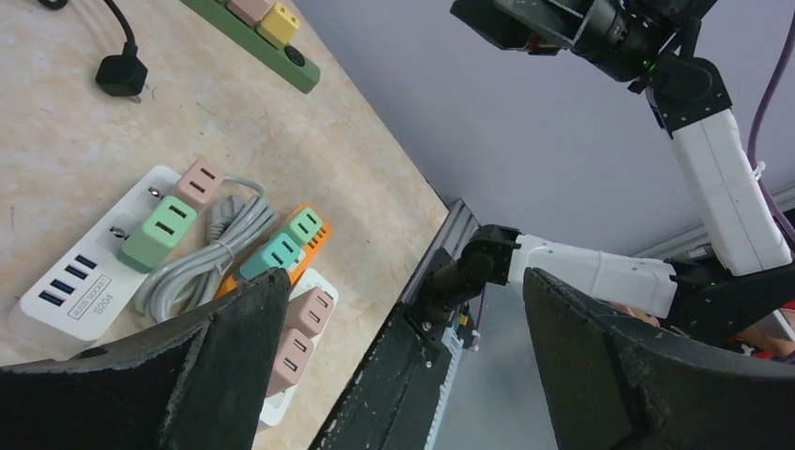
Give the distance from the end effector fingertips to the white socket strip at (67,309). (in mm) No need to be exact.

237mm

